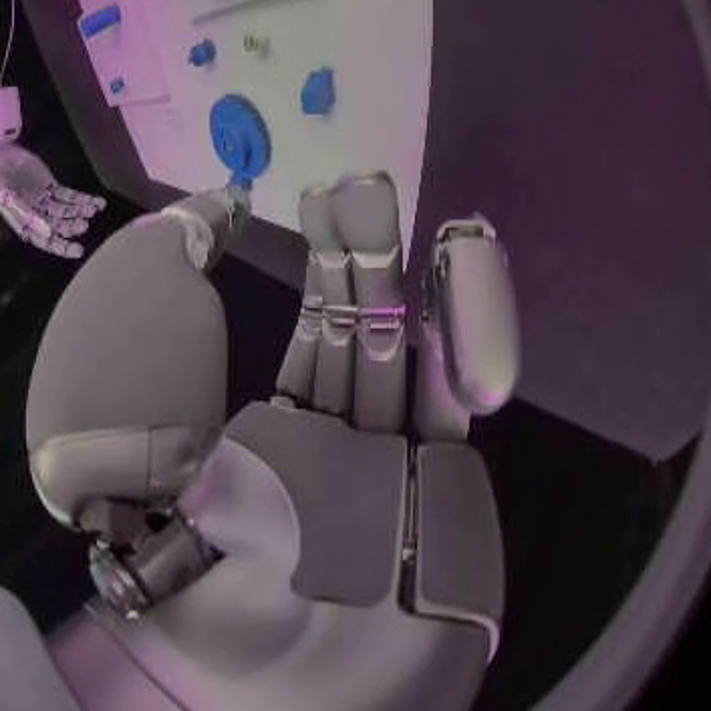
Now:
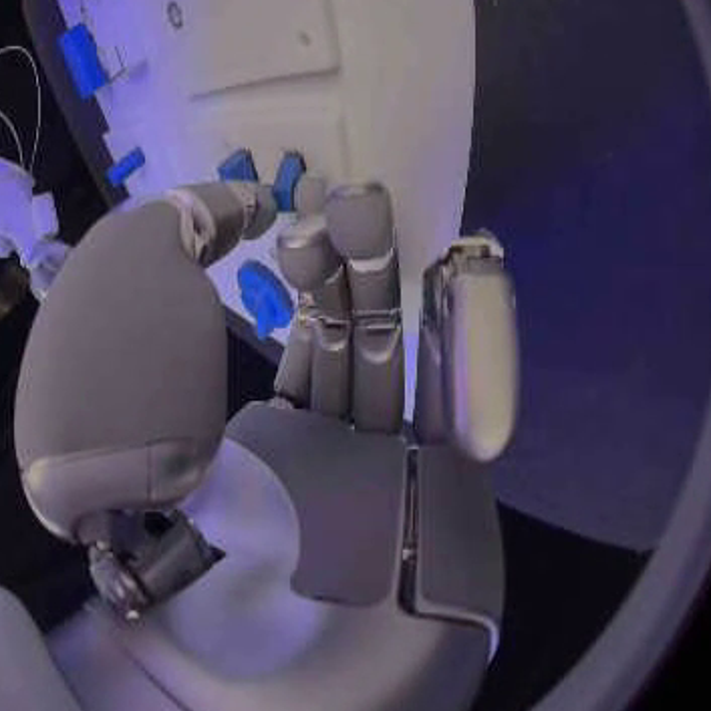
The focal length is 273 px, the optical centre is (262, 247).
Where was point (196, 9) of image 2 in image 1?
out of view
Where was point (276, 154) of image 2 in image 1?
out of view
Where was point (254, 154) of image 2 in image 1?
out of view
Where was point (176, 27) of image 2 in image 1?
out of view
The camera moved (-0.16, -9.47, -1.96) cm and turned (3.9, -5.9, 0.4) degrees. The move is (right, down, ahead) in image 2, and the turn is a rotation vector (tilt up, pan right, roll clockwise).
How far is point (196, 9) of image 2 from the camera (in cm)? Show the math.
In image 1: out of view, so can't triangulate
Depth by eye ≈ 11.6 cm
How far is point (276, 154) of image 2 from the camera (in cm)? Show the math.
In image 1: out of view, so can't triangulate
Depth by eye ≈ 13.8 cm
